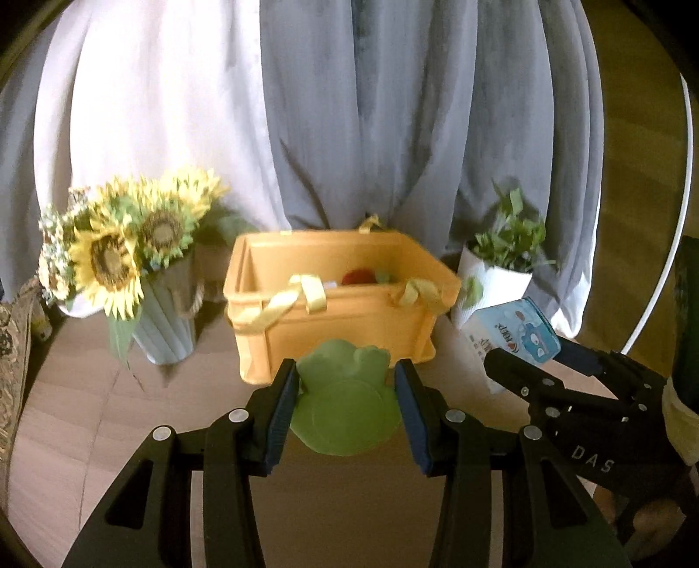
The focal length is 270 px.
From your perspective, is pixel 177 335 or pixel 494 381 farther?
pixel 177 335

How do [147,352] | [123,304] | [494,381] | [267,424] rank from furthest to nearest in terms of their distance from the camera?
[147,352] → [123,304] → [494,381] → [267,424]

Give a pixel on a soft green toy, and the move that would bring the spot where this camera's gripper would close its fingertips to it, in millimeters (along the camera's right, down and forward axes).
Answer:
[345,410], offset (0, 12, -26)

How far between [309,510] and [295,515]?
0.58 inches

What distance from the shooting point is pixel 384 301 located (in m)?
0.306

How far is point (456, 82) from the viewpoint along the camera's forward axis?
0.931ft

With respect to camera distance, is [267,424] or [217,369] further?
[217,369]

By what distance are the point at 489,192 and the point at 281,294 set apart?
1.439ft

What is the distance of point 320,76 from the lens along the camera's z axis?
11.23 inches

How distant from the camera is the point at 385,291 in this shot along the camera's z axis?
11.57 inches

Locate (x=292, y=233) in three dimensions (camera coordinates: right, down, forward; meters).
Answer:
(-0.085, -0.101, 0.413)

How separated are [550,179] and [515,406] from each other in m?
0.415

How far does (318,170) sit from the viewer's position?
0.387 meters

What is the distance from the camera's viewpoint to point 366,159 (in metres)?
0.388

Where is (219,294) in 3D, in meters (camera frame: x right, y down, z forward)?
(-0.241, -0.004, 0.471)

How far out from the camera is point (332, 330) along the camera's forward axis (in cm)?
31.9

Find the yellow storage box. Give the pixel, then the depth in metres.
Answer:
(340,323), 0.315 metres

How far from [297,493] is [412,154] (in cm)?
53.7

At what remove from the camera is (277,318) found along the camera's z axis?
26.9 cm
